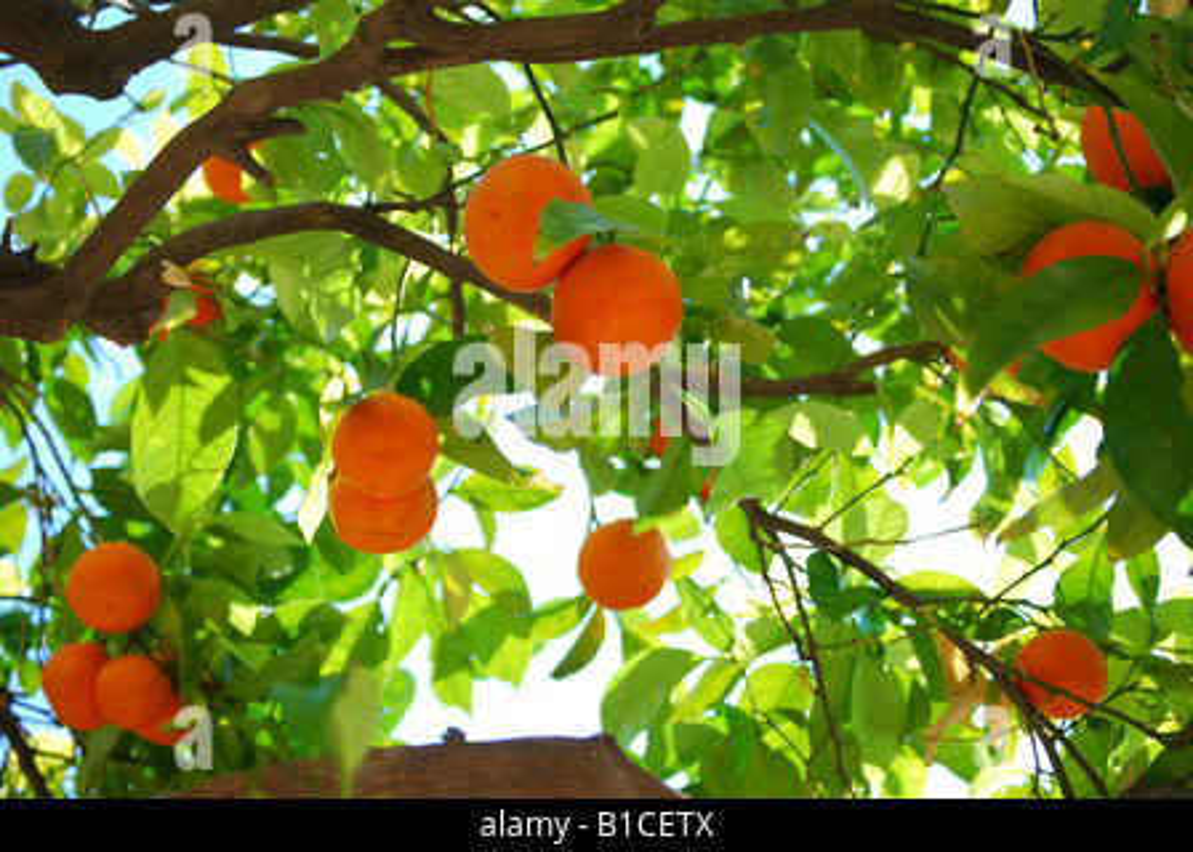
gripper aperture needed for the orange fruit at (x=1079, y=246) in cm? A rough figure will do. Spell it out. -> Seven centimetres
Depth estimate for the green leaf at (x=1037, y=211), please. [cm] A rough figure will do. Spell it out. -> Ninety-three centimetres
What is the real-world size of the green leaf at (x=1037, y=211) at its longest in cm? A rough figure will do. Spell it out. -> Ten centimetres
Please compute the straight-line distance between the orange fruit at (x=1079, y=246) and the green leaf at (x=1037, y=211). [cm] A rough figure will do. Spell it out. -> Four centimetres
